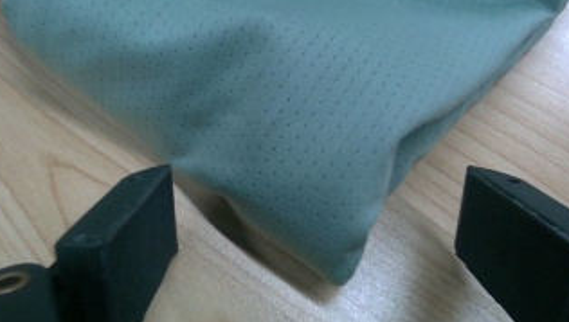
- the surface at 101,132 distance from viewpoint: 12.0 centimeters
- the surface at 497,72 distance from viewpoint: 12.1 centimeters
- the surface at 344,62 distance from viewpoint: 9.6 centimeters
